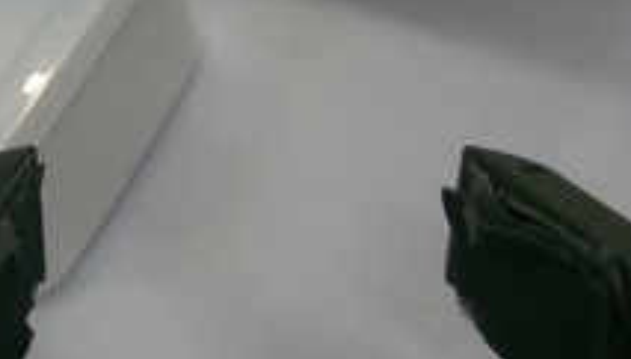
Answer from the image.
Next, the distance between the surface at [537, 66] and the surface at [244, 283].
~10.5 cm
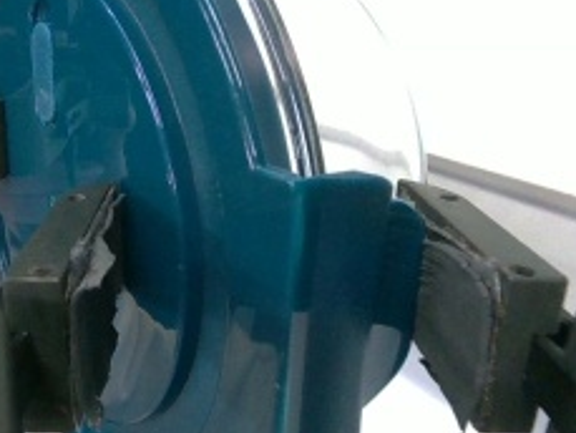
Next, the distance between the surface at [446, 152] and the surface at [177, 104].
~37.6 cm
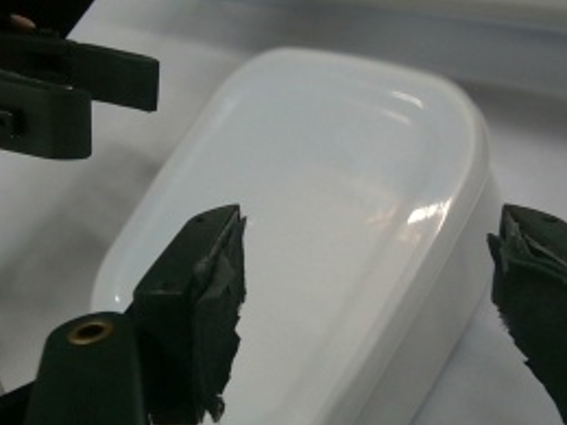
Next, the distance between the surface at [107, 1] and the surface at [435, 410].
~45.0 cm
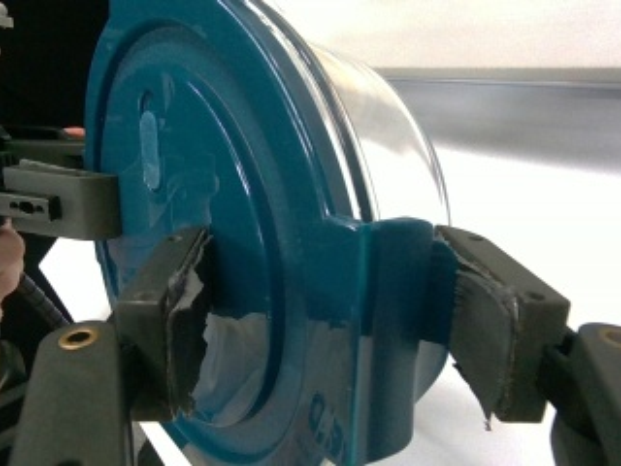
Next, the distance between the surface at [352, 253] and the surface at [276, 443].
~5.1 cm
